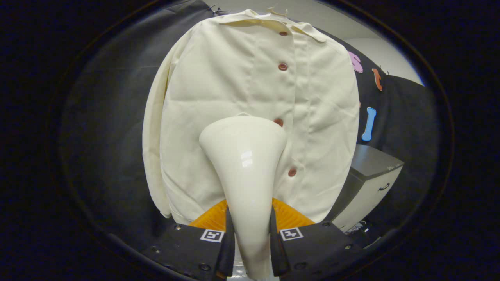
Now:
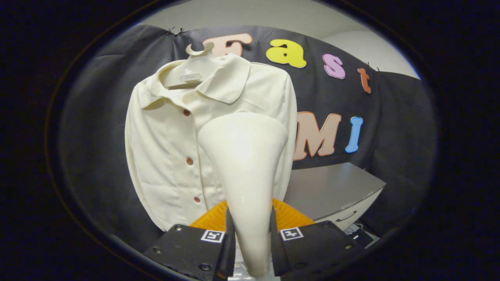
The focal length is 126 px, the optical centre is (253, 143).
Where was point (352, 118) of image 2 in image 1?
[368, 108]
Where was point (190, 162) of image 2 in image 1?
[283, 70]
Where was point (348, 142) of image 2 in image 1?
[364, 130]
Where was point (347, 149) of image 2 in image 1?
[363, 136]
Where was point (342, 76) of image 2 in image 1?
[360, 71]
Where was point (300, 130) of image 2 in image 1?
hidden
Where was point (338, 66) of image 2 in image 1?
[357, 62]
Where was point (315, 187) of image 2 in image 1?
[355, 156]
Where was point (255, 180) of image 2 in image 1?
moved
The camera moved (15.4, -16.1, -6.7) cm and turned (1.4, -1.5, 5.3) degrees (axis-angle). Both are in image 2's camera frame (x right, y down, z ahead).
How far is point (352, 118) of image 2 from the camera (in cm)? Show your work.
Same point in image 1: (368, 108)
Lens distortion: too large to triangulate
Estimated depth ≈ 62.2 cm
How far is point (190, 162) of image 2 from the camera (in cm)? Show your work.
Same point in image 1: (283, 70)
Lens distortion: too large to triangulate
Estimated depth ≈ 21.5 cm
